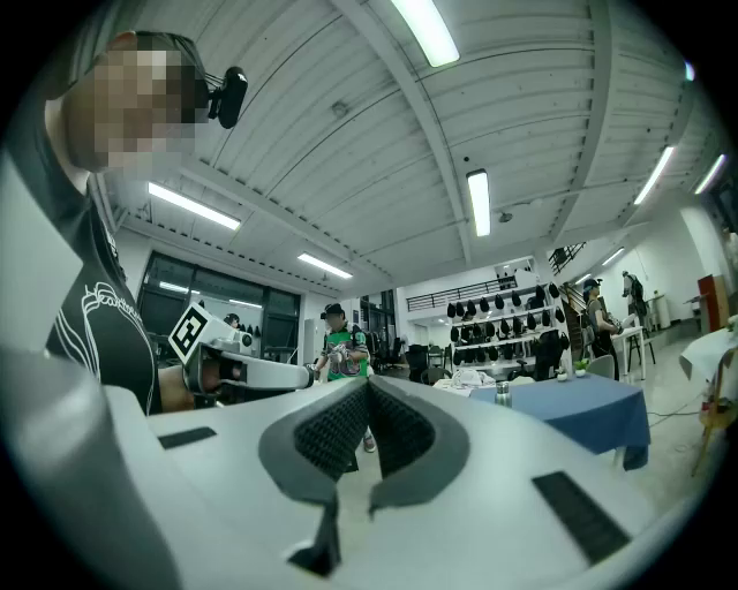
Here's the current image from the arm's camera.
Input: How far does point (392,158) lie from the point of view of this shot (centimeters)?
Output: about 149.4 centimeters
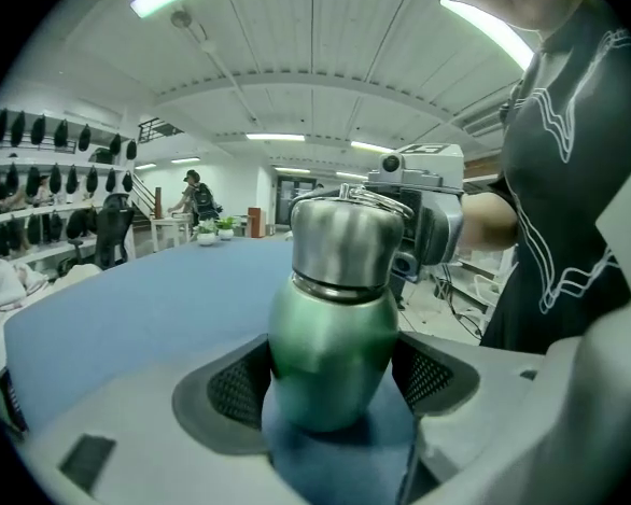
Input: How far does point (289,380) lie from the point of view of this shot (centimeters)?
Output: about 8.0 centimeters
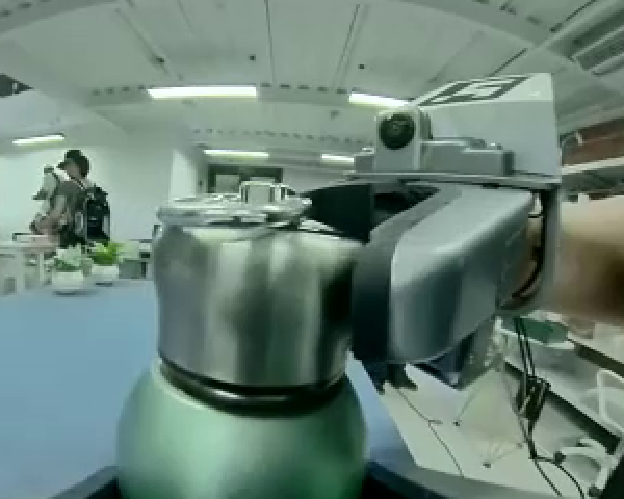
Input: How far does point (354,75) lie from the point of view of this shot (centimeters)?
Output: about 359.9 centimeters
